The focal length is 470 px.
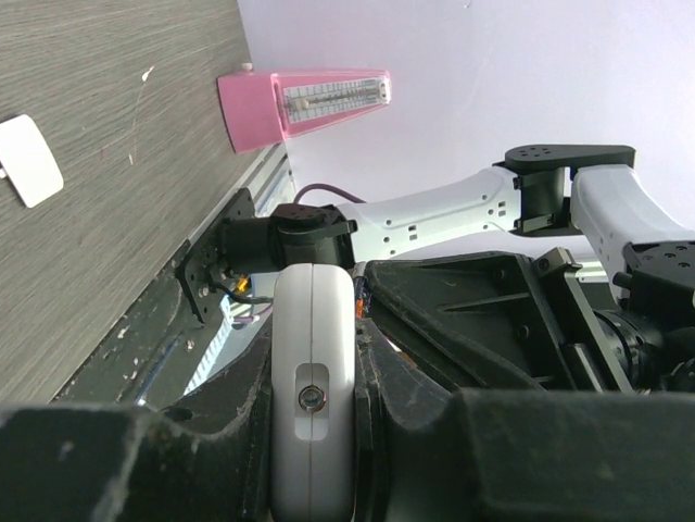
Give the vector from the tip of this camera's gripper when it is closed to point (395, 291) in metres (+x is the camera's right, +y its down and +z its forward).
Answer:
(0.029, -0.005, 0.055)

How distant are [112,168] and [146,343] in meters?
0.144

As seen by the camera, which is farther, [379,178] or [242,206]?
[379,178]

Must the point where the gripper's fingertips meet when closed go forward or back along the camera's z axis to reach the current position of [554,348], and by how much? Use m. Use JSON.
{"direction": "forward", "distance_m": 0.059}

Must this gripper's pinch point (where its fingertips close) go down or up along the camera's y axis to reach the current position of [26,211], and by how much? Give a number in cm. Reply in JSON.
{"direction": "up", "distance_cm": 4.9}

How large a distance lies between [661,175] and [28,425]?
86.9 centimetres

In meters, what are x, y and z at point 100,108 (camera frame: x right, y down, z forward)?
(-0.189, -0.117, 0.350)

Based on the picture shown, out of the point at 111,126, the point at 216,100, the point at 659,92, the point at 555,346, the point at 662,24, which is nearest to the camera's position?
the point at 555,346

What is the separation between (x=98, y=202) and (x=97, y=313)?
82 mm

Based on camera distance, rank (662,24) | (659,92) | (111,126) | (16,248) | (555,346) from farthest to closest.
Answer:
(659,92), (662,24), (111,126), (16,248), (555,346)

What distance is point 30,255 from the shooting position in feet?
0.915

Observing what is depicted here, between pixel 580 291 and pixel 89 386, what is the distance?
12.33 inches

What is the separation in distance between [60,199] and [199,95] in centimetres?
24.9

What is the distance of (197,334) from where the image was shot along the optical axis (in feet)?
1.520

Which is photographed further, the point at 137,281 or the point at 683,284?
the point at 137,281

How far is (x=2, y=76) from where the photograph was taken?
267mm

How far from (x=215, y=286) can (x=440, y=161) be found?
0.431 metres

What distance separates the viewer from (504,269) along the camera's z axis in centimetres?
23.0

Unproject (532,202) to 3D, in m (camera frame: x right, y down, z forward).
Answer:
(0.201, -0.063, 0.516)

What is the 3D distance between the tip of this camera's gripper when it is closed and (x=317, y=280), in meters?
0.056

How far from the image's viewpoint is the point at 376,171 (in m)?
0.775

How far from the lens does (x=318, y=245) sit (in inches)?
18.43

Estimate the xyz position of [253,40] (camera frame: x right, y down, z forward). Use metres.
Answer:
(-0.139, -0.324, 0.684)

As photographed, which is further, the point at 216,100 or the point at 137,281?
the point at 216,100

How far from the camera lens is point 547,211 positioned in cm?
52.1

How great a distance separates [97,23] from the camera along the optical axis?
35.1 cm

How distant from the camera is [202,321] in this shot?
0.469 meters
